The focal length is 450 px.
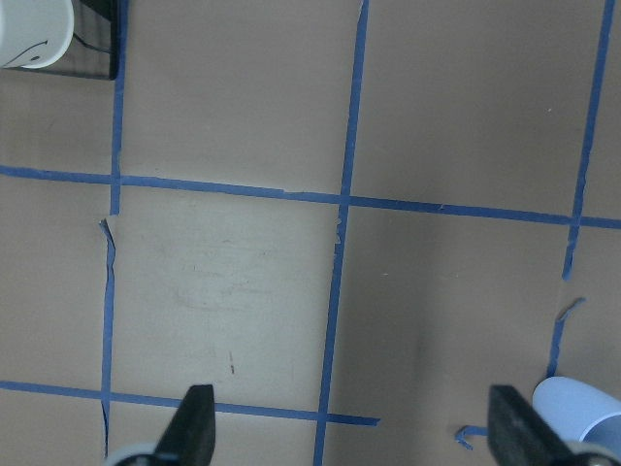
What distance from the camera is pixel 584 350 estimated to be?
48.3 centimetres

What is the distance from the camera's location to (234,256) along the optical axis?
480 mm

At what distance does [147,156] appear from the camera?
47.0 cm

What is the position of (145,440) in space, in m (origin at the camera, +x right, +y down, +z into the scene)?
(-0.189, 0.231, 0.505)

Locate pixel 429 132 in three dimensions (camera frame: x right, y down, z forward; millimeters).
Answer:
(119, -105, 462)

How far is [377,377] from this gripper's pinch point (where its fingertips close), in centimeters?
34.9

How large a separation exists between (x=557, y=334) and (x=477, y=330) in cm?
8.5

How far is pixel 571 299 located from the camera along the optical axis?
477mm

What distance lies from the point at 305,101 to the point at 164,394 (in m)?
0.352

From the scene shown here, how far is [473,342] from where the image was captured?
484 mm

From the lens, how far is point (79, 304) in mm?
489

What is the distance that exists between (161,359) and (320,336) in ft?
0.580

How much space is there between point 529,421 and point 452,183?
0.372 m

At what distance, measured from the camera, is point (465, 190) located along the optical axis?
0.467m

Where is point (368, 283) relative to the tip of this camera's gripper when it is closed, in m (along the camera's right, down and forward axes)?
(0.046, -0.005, 0.320)

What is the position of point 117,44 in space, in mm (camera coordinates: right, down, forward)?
(-199, -194, 457)

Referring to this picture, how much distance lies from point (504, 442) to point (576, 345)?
1.377 ft

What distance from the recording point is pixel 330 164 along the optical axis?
18.40 inches

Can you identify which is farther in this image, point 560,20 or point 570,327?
point 570,327

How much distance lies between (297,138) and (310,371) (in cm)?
25.1

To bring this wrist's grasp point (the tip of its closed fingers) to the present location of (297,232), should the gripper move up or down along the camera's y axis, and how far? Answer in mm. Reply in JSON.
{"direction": "up", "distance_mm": 60}

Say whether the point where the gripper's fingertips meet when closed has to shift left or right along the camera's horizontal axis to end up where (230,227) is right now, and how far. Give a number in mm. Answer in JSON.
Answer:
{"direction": "left", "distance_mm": 100}

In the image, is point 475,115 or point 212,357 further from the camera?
point 212,357

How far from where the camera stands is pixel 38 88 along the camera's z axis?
18.28 inches
